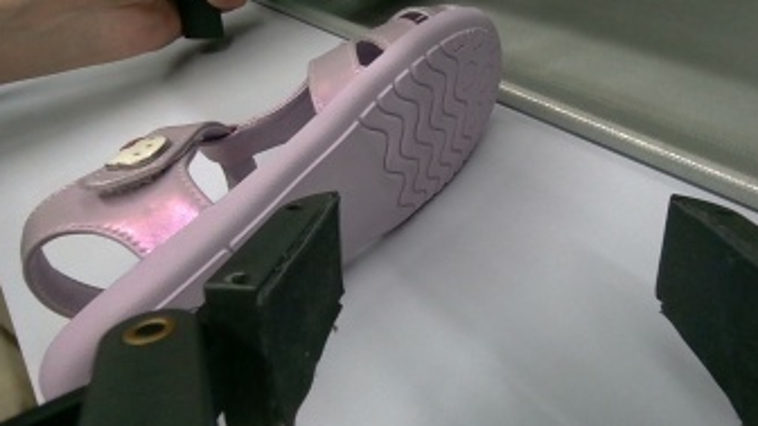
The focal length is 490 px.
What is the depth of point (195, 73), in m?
0.304
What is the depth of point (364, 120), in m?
0.137
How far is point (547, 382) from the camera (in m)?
0.139
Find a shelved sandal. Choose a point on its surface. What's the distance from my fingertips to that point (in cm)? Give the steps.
Where the fingertips would meet: pixel (491, 215), depth ≈ 11.2 cm
Shelved sandal: pixel (371, 136), depth ≈ 14.1 cm
Ahead = object depth - fingertip depth = 14.1 - 11.2 = 2.9 cm
Right of the fingertips ≈ -3.2 cm
Down from the fingertips ≈ -2.1 cm
Total distance = sqrt(ahead^2 + right^2 + down^2) = sqrt(2.9^2 + (-3.2)^2 + (-2.1)^2) = 4.8 cm
